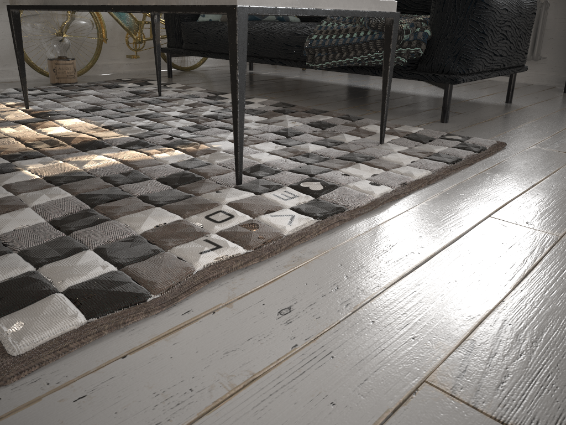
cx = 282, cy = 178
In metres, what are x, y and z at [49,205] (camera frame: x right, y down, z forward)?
(-0.53, 0.06, 1.11)

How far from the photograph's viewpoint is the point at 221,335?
0.72 m

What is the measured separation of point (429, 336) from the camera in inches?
28.5

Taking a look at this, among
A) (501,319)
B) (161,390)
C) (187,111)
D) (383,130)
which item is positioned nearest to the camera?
(161,390)

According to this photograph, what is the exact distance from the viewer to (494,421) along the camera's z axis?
573 mm

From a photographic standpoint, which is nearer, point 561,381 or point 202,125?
point 561,381

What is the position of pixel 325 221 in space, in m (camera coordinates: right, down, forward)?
(0.09, 0.09, 1.08)

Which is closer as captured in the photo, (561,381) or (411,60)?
(561,381)

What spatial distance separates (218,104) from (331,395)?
200cm

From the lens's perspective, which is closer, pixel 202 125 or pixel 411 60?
pixel 202 125

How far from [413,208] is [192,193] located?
547mm

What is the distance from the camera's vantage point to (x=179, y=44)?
345cm

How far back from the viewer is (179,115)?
2.19m

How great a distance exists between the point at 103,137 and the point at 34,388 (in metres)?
1.25

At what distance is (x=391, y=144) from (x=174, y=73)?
2.54 m

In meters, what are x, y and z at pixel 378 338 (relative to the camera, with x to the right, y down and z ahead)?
(0.14, 0.23, 0.72)

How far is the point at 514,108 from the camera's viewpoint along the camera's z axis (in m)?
2.63

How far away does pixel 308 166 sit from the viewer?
1.45 metres

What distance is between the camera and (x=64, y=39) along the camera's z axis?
2.94 m

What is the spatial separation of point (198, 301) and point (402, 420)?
37cm

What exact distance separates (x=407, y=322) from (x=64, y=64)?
2.93 metres

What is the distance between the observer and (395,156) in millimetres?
1593

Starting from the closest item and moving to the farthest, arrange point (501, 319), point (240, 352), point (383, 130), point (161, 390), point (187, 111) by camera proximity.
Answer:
point (161, 390)
point (240, 352)
point (501, 319)
point (383, 130)
point (187, 111)
